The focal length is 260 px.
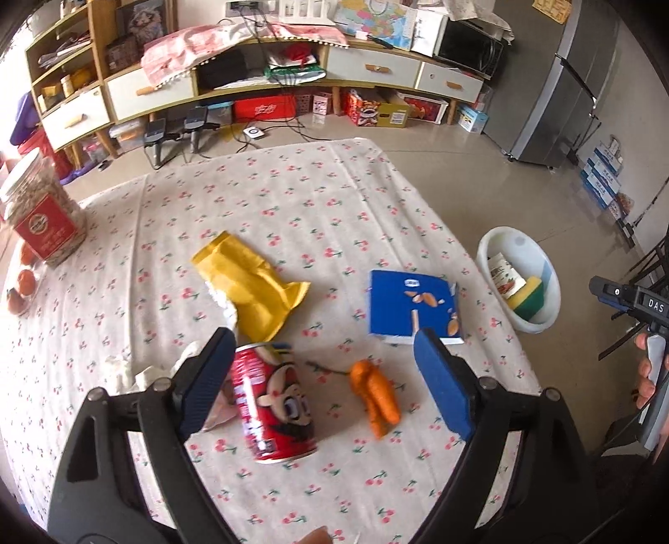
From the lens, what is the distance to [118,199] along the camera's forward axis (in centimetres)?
28.6

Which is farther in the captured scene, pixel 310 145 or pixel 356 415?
pixel 310 145

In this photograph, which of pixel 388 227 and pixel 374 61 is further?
pixel 374 61

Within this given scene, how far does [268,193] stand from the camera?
318 mm

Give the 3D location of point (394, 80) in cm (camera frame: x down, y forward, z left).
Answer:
(-87.1, 97.4, -34.1)

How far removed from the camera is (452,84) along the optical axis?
3.330 feet

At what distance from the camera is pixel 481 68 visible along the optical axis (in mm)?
898

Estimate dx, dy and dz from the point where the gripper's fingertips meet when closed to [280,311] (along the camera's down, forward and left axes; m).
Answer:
(0.008, 0.095, 0.039)

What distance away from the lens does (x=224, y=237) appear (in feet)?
0.88

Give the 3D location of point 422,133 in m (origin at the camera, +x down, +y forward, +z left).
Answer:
(-0.676, 1.155, -0.519)

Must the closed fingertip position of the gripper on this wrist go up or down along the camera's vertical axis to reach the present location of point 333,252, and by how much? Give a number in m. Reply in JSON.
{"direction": "up", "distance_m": 0.046}

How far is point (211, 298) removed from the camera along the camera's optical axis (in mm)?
236

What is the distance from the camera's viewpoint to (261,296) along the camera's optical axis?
22.5 cm

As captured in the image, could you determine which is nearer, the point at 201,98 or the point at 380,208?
the point at 380,208

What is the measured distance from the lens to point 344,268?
0.27 metres

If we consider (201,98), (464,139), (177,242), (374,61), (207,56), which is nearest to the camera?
(177,242)

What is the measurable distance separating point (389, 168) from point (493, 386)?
15.12 inches

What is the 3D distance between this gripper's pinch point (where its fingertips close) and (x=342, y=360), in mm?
102

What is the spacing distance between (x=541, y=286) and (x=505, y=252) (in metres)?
0.11

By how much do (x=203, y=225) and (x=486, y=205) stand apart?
103.7cm

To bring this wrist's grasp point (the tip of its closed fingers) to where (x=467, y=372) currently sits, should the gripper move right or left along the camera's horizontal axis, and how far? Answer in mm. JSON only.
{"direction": "right", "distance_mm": 52}

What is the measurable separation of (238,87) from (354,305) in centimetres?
102.5

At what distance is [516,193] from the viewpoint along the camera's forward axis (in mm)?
1003

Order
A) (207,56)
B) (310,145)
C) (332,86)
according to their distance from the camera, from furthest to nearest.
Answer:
1. (332,86)
2. (207,56)
3. (310,145)

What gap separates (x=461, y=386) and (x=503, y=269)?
0.38m

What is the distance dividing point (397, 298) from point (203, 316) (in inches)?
7.31

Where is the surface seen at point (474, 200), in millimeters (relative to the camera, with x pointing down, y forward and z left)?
(-255, 896, -612)
